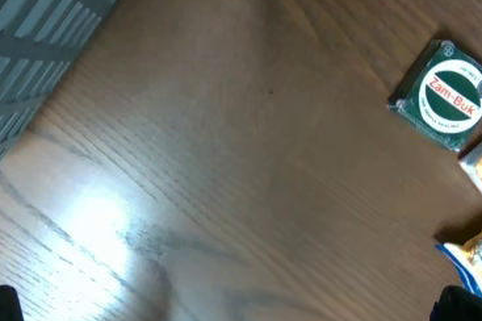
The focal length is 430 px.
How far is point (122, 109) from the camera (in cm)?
34.1
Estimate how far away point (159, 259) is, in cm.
36.1
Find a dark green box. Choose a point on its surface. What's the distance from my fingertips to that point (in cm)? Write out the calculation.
Where the fingertips would meet: pixel (219, 312), depth ≈ 9.5 cm
Dark green box: pixel (444, 96), depth ≈ 32.7 cm
Ahead = object depth - fingertip depth = 32.7 - 9.5 = 23.2 cm
Right of the fingertips ≈ 17.1 cm
Down from the fingertips ≈ -8.4 cm
Straight-line distance = √(ahead² + right² + down²) = √(23.2² + 17.1² + (-8.4)²) = 30.0 cm
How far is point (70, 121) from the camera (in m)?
0.341
